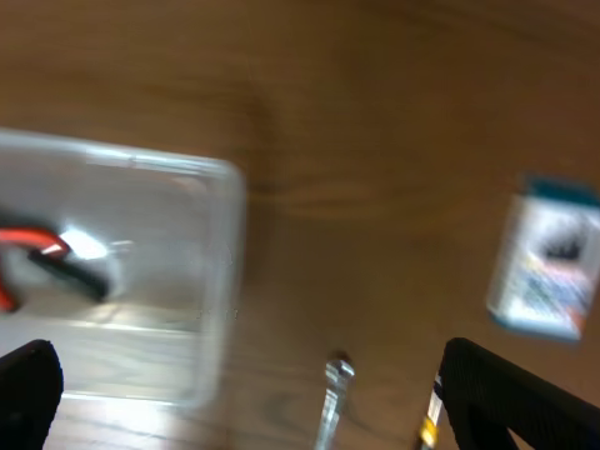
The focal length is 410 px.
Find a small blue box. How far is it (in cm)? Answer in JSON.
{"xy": [549, 261], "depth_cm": 37.9}
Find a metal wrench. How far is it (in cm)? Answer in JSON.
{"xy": [331, 400], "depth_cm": 41.1}
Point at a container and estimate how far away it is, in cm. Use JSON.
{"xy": [220, 288], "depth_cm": 39.0}
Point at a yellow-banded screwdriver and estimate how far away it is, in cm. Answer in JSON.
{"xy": [428, 424], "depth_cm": 42.0}
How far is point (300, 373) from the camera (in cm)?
40.6
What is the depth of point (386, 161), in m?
0.380
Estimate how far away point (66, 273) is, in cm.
38.0
